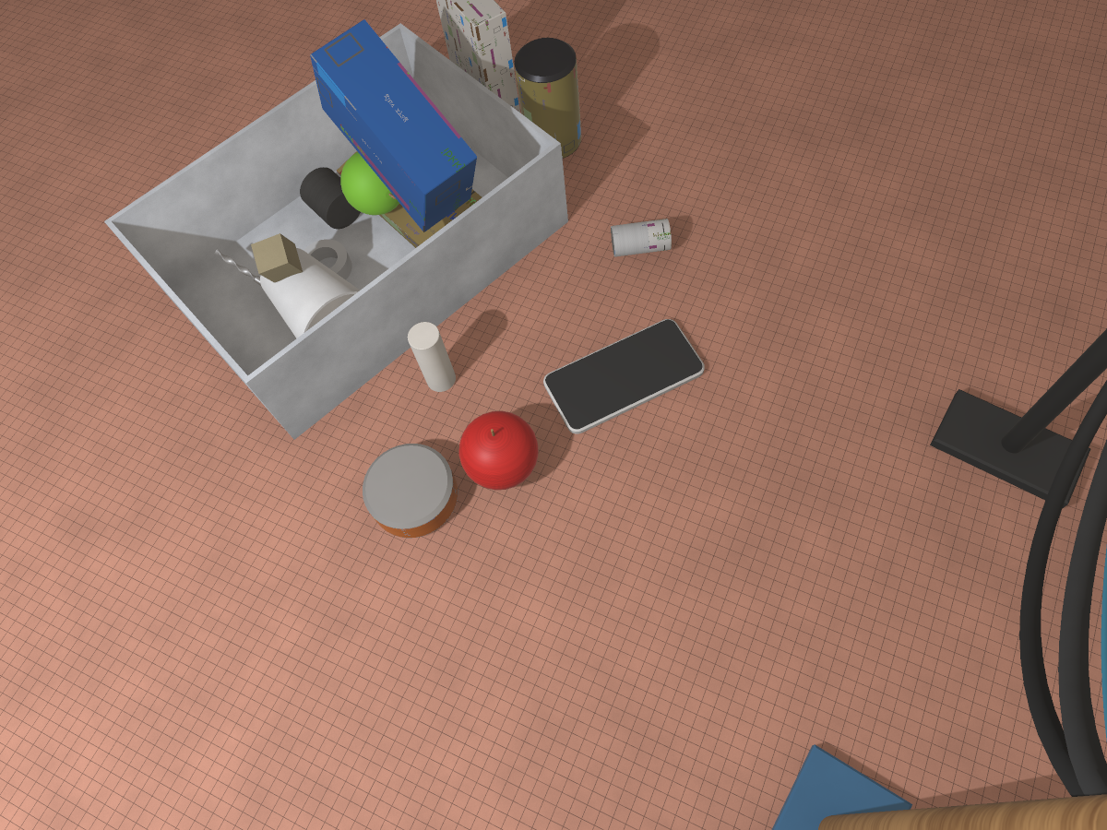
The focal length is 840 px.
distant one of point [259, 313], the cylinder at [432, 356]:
point [259, 313]
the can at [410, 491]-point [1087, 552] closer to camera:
point [1087, 552]
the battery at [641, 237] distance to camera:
0.887 m
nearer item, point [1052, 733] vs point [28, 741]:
point [1052, 733]
